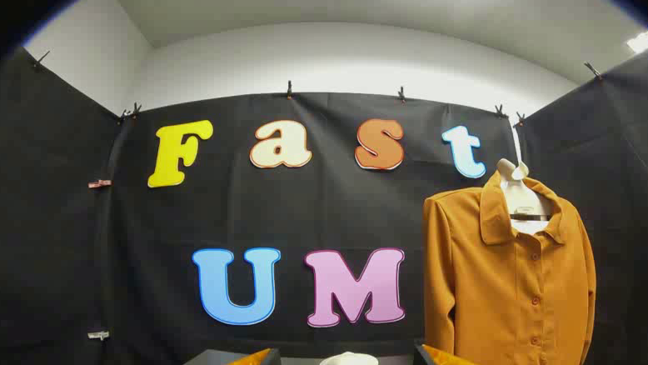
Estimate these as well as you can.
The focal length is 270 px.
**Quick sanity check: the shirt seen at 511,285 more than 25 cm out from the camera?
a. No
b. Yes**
b

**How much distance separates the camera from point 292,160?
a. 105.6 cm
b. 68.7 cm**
a

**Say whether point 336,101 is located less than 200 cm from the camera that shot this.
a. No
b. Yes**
b

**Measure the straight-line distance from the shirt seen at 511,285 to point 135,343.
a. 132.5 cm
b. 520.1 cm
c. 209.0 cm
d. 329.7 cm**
a

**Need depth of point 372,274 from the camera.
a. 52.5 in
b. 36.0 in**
b

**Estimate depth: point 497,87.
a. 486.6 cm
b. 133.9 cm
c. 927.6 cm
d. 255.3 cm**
b

